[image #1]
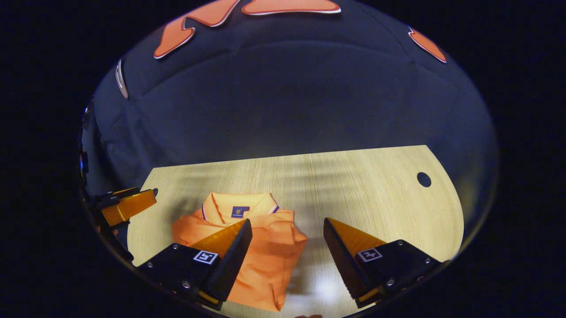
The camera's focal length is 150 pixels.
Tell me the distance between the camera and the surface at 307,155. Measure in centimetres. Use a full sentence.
The distance from the camera to the surface at 307,155 is 36.3 cm.

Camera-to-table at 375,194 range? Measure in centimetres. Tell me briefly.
The depth of the table at 375,194 is 24.2 cm.

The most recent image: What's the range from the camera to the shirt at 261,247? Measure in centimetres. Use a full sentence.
The camera sees the shirt at 261,247 at a depth of 19.4 cm.

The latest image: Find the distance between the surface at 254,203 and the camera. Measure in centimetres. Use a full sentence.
From the look of it, the surface at 254,203 is 26.6 cm from the camera.

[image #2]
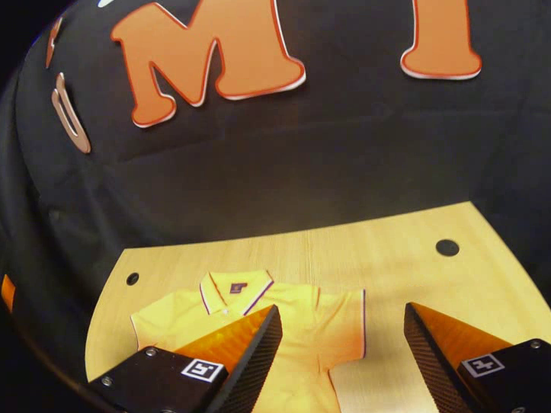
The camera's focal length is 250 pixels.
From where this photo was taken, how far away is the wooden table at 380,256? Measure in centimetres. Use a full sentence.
Seen from the camera, the wooden table at 380,256 lies at a depth of 44.8 cm.

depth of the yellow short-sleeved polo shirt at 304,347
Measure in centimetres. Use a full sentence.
Measured from the camera, the yellow short-sleeved polo shirt at 304,347 is 33.5 cm away.

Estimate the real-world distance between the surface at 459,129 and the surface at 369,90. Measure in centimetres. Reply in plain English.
Straight-line distance, the surface at 459,129 to the surface at 369,90: 20.6 cm.

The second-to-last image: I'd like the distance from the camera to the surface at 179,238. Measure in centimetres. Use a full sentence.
The surface at 179,238 lies at roughly 20.0 cm from the camera.

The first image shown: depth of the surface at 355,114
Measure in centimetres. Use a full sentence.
Seen from the camera, the surface at 355,114 lies at a depth of 25.6 cm.

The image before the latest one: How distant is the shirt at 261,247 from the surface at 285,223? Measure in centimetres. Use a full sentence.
The real-world distance between the surface at 285,223 and the shirt at 261,247 is approximately 6.6 cm.

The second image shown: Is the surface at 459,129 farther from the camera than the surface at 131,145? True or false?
false

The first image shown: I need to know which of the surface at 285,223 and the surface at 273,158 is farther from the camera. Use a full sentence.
Out of the surface at 285,223 and the surface at 273,158, the one further from the camera is the surface at 273,158.

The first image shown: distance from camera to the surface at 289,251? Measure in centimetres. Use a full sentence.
The surface at 289,251 lies at roughly 18.7 cm from the camera.

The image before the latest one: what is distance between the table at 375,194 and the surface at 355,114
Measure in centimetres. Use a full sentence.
The table at 375,194 and the surface at 355,114 are 19.4 cm apart.

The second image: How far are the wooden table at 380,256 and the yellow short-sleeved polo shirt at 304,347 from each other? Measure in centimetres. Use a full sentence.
The distance of the wooden table at 380,256 from the yellow short-sleeved polo shirt at 304,347 is about 25.3 cm.

